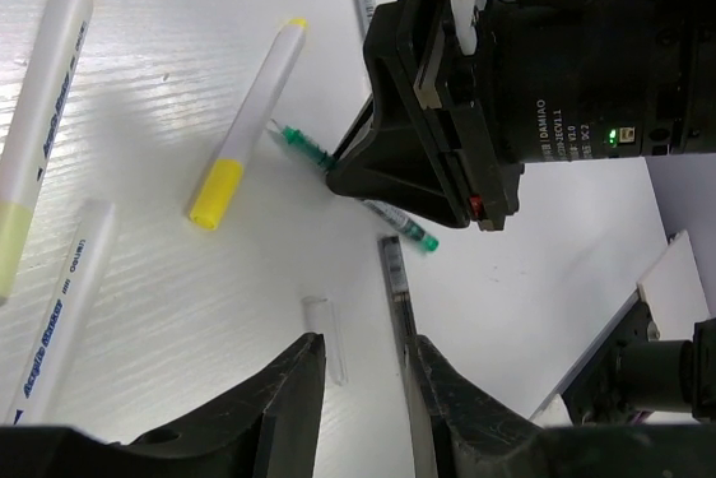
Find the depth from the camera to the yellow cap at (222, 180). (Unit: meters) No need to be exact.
Close to 0.21 m.
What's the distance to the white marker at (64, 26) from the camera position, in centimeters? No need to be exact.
I'd say 18 cm.
